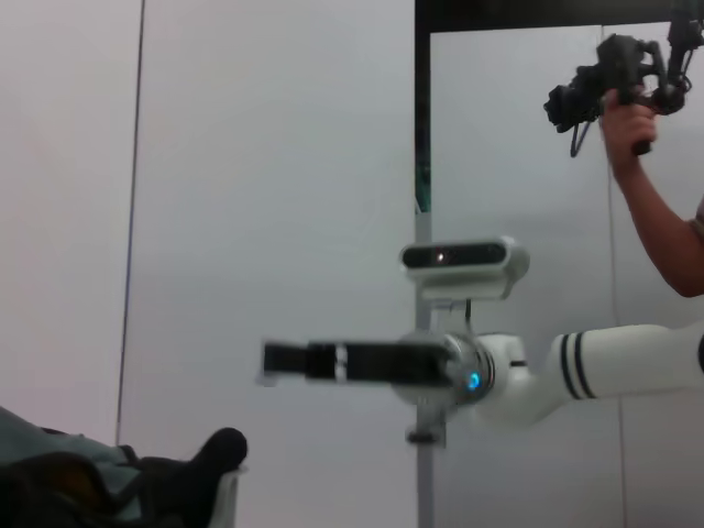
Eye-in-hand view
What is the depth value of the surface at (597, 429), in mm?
1434 mm
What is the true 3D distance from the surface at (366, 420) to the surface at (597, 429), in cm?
73.4 cm
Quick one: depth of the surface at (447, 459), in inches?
57.6 in
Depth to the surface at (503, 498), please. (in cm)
143.0 cm
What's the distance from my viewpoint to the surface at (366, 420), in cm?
92.0 cm
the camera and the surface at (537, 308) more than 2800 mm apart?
no
